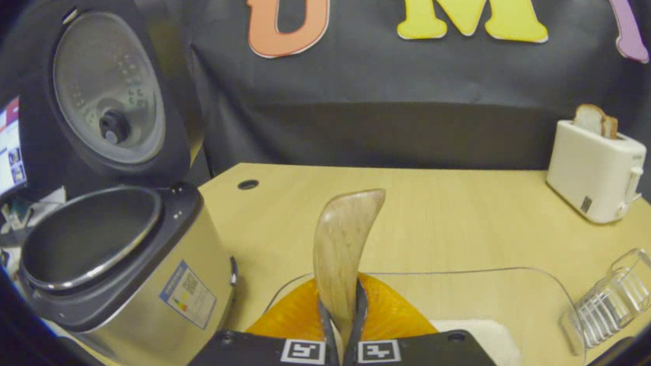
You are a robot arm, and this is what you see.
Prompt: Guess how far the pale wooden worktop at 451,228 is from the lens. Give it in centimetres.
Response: Depth: 35.3 centimetres.

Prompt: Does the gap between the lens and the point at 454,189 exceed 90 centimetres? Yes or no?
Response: No

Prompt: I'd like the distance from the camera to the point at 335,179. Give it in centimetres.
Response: Roughly 58.0 centimetres from the viewpoint.

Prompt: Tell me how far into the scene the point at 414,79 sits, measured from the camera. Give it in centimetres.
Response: 52.8 centimetres.

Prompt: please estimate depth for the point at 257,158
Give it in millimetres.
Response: 878 millimetres from the camera.

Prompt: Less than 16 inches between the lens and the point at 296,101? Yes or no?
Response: No

